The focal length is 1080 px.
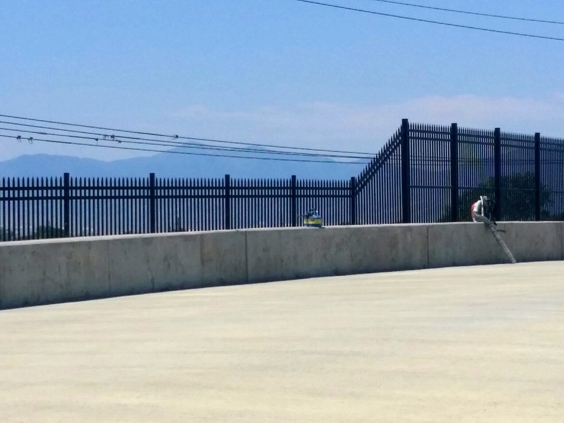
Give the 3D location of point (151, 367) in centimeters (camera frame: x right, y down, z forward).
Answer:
(-114, 137, 950)

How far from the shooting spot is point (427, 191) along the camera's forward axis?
24005mm

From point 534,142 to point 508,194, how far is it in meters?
1.72

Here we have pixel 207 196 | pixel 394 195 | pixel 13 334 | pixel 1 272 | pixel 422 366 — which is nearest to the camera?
pixel 422 366

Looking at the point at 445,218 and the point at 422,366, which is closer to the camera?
the point at 422,366

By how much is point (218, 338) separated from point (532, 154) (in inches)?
684

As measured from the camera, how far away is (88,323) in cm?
1319

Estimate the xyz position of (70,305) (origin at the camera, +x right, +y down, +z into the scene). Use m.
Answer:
(-3.04, 1.35, 15.64)

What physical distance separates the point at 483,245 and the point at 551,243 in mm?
2795

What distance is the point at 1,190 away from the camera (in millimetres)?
16565

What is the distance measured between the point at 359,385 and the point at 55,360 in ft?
10.5

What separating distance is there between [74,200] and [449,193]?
10132mm

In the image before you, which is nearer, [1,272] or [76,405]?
[76,405]

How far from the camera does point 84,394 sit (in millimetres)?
8274

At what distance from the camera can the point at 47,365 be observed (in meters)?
9.83

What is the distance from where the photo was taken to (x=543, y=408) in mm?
7438

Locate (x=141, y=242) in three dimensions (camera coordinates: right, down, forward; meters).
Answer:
(-2.27, 0.51, 17.61)

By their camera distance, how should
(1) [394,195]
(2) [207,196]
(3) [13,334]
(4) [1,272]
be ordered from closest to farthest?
1. (3) [13,334]
2. (4) [1,272]
3. (2) [207,196]
4. (1) [394,195]

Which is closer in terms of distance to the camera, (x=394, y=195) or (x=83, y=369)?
(x=83, y=369)

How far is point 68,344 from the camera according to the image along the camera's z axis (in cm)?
1121

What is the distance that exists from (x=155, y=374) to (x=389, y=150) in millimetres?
14605

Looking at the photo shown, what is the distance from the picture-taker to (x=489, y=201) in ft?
82.3

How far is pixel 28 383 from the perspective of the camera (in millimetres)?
8906
